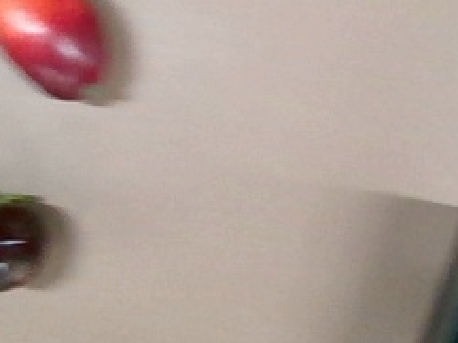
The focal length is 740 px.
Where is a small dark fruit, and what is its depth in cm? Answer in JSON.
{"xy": [0, 247], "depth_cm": 47.0}
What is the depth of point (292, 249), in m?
0.49
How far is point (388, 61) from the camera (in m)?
0.48
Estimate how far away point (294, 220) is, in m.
0.49
